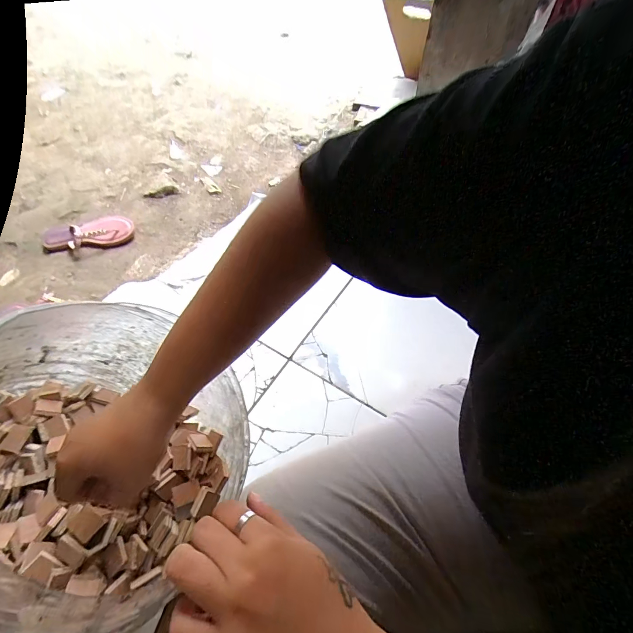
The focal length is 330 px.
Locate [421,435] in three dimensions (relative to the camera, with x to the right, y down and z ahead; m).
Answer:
(0.108, 0.122, 0.342)

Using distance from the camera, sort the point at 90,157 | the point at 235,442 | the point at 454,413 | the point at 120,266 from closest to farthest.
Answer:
1. the point at 235,442
2. the point at 454,413
3. the point at 120,266
4. the point at 90,157

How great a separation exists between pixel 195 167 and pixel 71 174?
36.4 cm

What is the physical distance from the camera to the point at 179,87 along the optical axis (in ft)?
4.138

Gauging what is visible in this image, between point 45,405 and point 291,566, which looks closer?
point 291,566

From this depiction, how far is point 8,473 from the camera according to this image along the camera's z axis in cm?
32.2

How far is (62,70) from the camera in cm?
137.8

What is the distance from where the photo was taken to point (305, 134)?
1106 millimetres

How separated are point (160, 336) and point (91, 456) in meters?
0.143

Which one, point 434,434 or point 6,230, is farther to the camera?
point 6,230

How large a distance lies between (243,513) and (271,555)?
3.4 centimetres

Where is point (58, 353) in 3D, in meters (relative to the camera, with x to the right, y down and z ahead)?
(-0.262, 0.038, 0.337)

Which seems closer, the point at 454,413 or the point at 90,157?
the point at 454,413

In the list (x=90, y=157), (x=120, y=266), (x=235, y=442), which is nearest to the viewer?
(x=235, y=442)

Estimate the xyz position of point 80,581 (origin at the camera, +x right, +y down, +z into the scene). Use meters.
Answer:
(-0.188, 0.211, 0.265)

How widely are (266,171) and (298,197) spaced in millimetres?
926

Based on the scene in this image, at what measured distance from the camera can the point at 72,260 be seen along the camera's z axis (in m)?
0.838

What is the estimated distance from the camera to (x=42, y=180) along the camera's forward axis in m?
0.993

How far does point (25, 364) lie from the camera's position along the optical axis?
1.071ft

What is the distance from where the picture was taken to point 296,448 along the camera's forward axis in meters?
0.499

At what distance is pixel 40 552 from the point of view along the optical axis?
275mm

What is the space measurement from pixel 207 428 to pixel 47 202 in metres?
0.958

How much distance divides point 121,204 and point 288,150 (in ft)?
1.776
